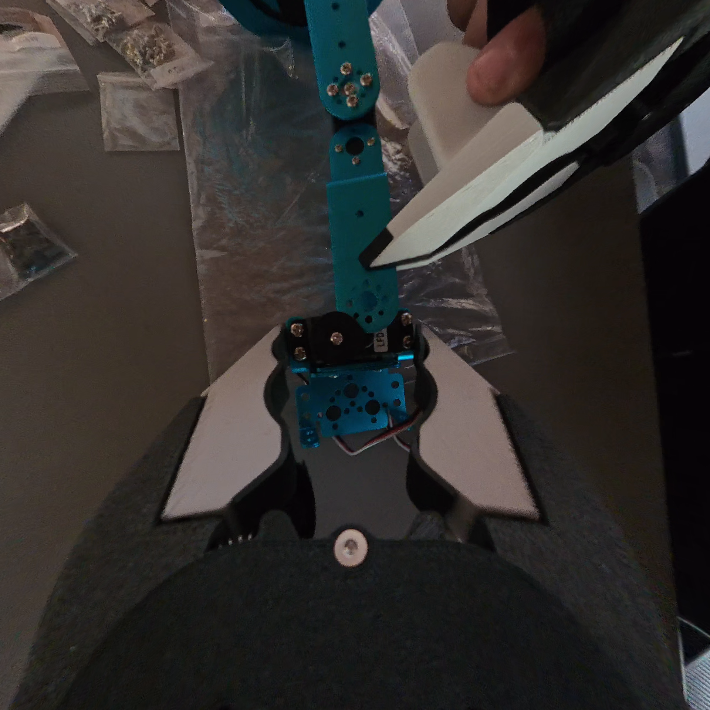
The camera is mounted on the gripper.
Which one's further back, the worktop at 96,345 or the servo at 347,340? Use a full sentence.
Of the worktop at 96,345 and the servo at 347,340, the more remote from the camera is the worktop.
Could you work out the distance between the surface at 679,394 and the surface at 78,413 (m)? Use a full sentence.
The distance from the surface at 679,394 to the surface at 78,413 is 0.368 metres.
Is it more than 0.064 metres from the camera to the surface at 368,490?
Yes.
